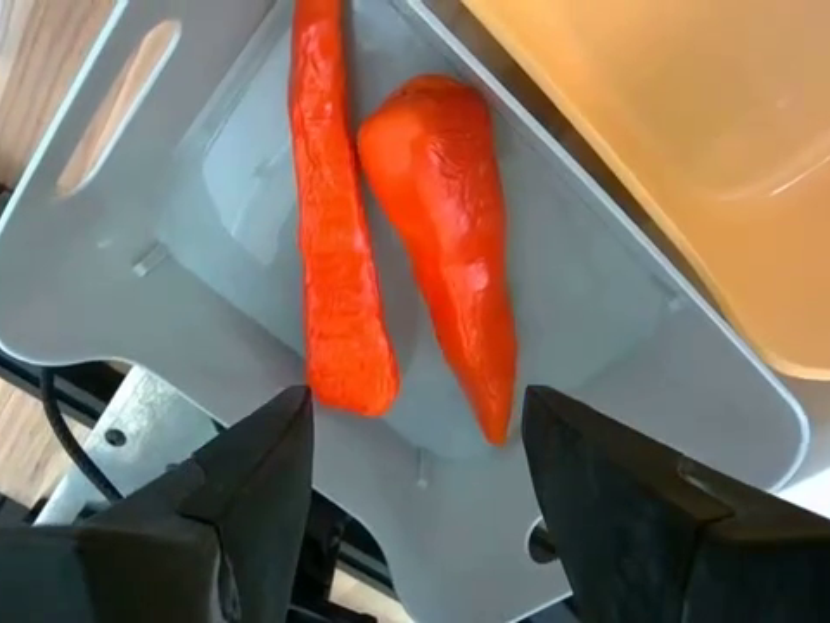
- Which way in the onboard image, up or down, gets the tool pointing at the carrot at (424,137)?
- up
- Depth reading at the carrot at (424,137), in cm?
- 16 cm
